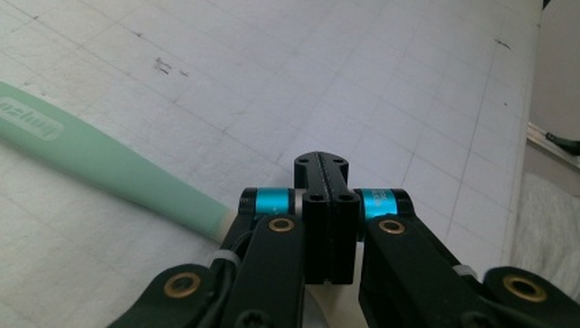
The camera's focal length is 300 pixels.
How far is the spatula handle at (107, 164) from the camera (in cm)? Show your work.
Real size ~ 1.7 cm
Endpoints: (97, 186), (119, 142)
Apparent size = sqrt((119 - 97)**2 + (186 - 142)**2) = 49 px
Distance = focal length * real size / apparent size = 300 * 1.7 / 49 = 10.4 cm
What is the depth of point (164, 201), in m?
0.099
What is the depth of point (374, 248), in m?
0.064
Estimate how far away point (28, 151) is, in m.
0.100
